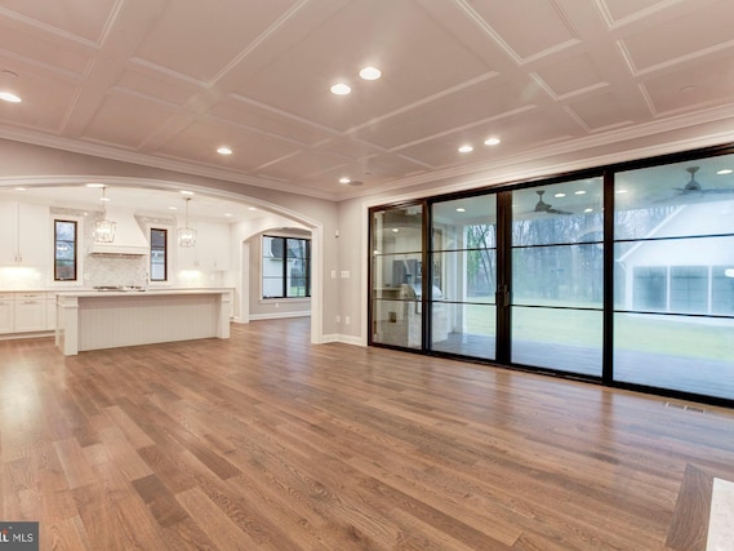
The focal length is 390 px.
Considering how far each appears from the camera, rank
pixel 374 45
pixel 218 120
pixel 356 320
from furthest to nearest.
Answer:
1. pixel 356 320
2. pixel 218 120
3. pixel 374 45

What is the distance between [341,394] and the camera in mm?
4126

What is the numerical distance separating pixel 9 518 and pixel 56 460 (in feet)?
2.22

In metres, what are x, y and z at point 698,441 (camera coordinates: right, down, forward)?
(2.52, 1.27, 2.97)

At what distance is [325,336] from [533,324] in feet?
12.3

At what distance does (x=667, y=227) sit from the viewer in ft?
13.8

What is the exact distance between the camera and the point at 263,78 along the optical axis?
309 centimetres

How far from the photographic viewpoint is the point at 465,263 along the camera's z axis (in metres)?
5.93

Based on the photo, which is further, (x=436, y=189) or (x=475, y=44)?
(x=436, y=189)

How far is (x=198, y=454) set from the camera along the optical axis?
8.76ft

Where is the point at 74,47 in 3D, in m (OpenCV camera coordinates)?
(-2.04, -1.59, 2.66)

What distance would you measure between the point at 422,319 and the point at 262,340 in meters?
3.35

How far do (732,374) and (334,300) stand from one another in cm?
562

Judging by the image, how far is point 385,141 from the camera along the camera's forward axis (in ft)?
15.0

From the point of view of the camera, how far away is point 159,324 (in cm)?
722

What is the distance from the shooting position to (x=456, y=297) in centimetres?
607

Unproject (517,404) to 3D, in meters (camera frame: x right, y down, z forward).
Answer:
(1.48, 1.26, 3.80)

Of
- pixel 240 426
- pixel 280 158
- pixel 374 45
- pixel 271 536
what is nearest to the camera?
pixel 271 536

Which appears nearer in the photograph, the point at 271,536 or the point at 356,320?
the point at 271,536

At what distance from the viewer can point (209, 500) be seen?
2134 mm

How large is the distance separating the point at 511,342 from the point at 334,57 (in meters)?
4.21

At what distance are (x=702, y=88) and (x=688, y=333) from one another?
2381 mm

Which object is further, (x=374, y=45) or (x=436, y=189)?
(x=436, y=189)
